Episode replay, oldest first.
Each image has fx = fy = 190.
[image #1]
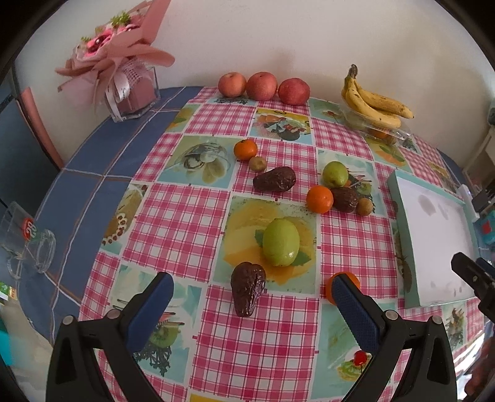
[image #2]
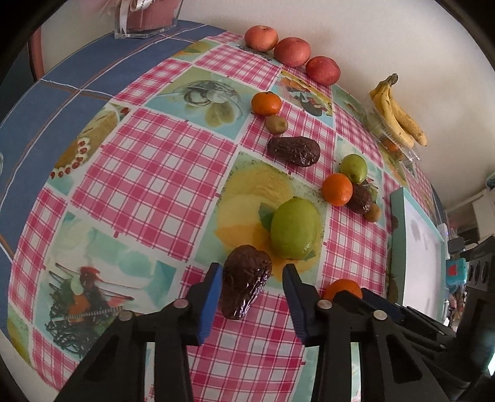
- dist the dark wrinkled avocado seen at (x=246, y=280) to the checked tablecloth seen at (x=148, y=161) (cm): 12.9
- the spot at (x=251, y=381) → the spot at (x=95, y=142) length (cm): 26.2
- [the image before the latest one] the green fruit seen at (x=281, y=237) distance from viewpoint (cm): 19.0
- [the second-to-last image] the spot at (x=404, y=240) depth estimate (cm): 20.8
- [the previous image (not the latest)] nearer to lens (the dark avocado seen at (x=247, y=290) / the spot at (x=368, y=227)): dark avocado seen at (x=247, y=290)
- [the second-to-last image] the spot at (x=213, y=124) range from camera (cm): 33.5
